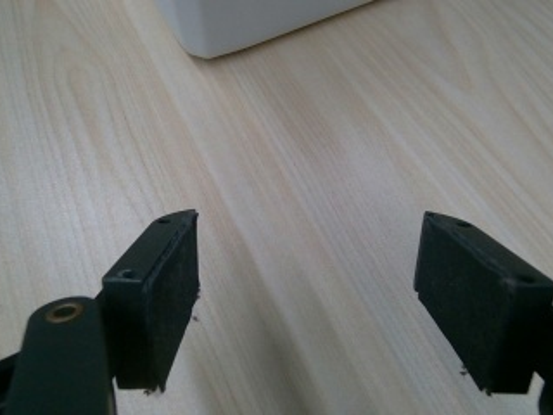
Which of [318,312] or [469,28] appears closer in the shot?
[318,312]

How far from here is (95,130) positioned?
0.166 m

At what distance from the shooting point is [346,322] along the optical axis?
14.3 centimetres

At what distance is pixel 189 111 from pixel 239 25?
4.5cm

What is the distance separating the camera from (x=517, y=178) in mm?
171

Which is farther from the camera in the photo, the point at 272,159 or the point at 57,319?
the point at 272,159

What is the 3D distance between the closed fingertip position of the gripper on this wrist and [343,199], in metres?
0.054

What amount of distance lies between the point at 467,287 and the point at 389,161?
98mm

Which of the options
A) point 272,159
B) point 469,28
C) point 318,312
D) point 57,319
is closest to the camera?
point 57,319

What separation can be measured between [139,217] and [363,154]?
101mm

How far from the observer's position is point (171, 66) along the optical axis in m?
0.181

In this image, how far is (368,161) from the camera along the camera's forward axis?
6.66 inches

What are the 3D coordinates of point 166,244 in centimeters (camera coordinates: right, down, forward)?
(-2.4, 0.8, 8.2)

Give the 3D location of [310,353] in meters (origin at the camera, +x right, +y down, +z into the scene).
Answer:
(0.012, 0.054, 0.138)

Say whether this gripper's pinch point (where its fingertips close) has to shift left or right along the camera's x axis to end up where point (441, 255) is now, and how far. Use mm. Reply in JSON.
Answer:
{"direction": "right", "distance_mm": 32}

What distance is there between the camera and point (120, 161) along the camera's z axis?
6.35 inches

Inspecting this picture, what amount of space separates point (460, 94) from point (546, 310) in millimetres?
147

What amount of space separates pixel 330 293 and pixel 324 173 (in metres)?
0.052

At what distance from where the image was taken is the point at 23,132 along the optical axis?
16.3cm

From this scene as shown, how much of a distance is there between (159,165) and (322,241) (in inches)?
3.02

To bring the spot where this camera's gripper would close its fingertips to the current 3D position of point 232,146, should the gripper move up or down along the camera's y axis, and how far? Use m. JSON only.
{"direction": "up", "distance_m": 0.034}

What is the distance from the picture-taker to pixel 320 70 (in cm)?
18.6

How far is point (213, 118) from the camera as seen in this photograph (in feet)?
0.565

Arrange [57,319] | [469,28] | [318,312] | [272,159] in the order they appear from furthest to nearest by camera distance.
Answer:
[469,28], [272,159], [318,312], [57,319]

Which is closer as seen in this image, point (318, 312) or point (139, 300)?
point (139, 300)

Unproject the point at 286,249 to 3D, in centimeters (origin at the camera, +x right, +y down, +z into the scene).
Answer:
(0.4, 1.7, 15.2)

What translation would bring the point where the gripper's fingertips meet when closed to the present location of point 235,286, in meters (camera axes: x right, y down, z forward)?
(-0.023, 0.024, 0.033)
